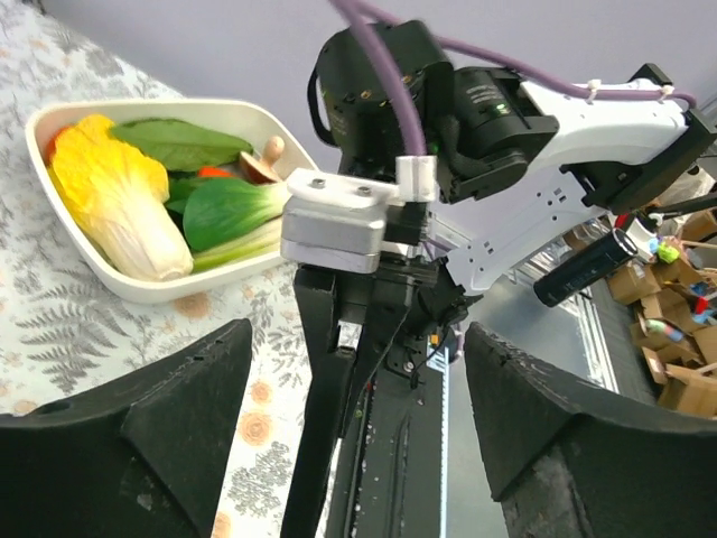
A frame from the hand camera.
Q: Please compare the spot at [378, 335] and the spot at [491, 240] and say which is nearer to the camera.
A: the spot at [378, 335]
Q: the depth at the spot at [400, 464]? Measure in cm. Roughly is fine.
A: 57 cm
Q: Which lies at a shorter distance from the camera: the spot at [66, 117] or the spot at [671, 324]?
A: the spot at [66, 117]
Q: How far is the spot at [66, 117] from the spot at [378, 335]? Measure in cm. Roughly is fine.
A: 49 cm
Q: Where along the depth axis is the spot at [610, 124], counting from the camera? Measure in cm. Roughly is fine.
A: 34 cm
